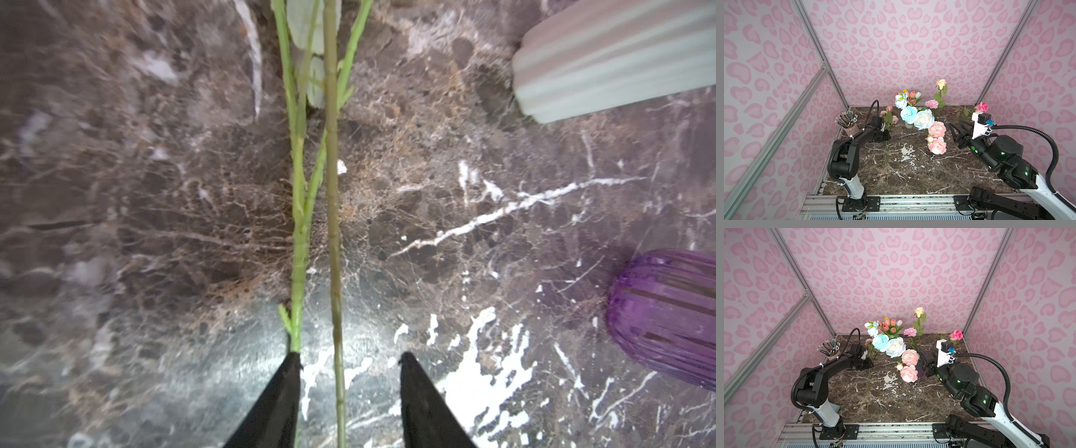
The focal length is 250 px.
Estimate the distance from the camera to the bright green stem located at (298,232).
A. 12.2 centimetres
B. 49.0 centimetres
C. 6.1 centimetres
D. 24.5 centimetres
A. 12.2 centimetres
Estimate the distance from the camera to the olive stem located at (333,232).
A. 8.3 centimetres
B. 13.0 centimetres
B. 13.0 centimetres
Sideways and up-down adjustment to point the claw at the olive stem located at (333,232)?
A. left: 0.8 centimetres; up: 2.5 centimetres
B. left: 0.8 centimetres; down: 2.5 centimetres
A. left: 0.8 centimetres; up: 2.5 centimetres
Exercise: find the lateral displacement from the fingertips to the bright green stem located at (298,232).
A. left: 2.5 centimetres
B. right: 2.5 centimetres
A. left: 2.5 centimetres
